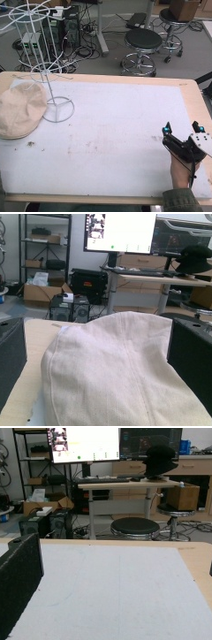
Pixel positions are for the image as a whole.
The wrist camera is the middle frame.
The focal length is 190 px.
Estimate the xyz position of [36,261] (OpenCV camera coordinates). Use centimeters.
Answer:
(-105.2, -89.3, 278.7)

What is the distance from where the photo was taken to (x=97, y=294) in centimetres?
290.9

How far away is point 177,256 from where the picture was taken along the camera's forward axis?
1840 mm

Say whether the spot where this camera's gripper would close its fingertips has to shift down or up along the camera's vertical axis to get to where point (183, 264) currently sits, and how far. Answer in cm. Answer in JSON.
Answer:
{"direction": "up", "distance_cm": 47.2}

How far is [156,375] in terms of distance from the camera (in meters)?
0.232

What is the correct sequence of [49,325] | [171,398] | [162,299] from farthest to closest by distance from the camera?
[162,299]
[49,325]
[171,398]

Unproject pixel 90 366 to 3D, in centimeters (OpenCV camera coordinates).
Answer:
(-1.7, 5.0, 20.6)

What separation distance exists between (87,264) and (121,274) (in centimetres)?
171.5

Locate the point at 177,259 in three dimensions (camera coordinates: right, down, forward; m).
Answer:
(0.607, -0.519, 1.738)

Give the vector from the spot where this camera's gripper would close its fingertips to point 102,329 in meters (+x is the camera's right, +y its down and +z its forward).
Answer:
(0.001, 0.007, 0.195)

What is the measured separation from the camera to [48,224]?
290.4cm

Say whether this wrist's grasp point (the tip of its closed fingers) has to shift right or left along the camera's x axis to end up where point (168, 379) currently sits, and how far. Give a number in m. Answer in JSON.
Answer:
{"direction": "right", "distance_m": 0.074}

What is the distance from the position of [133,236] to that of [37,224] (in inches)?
75.34

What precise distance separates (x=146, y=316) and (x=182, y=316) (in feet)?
4.101

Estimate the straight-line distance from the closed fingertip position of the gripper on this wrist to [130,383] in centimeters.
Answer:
11.0

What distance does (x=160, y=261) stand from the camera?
8.601ft

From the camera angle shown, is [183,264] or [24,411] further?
[183,264]

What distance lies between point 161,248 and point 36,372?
1.894 meters

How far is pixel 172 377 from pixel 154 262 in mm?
2589

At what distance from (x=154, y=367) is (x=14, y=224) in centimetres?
335.9

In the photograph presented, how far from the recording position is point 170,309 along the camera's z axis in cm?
287.7

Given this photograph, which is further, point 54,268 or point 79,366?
point 54,268

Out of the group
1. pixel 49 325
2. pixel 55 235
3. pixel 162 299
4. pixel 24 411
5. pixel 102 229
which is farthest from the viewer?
pixel 55 235

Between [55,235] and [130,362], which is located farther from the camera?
[55,235]

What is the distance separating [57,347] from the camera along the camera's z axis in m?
0.237

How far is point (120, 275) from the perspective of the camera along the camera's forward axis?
4.923ft

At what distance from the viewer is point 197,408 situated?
19.3cm
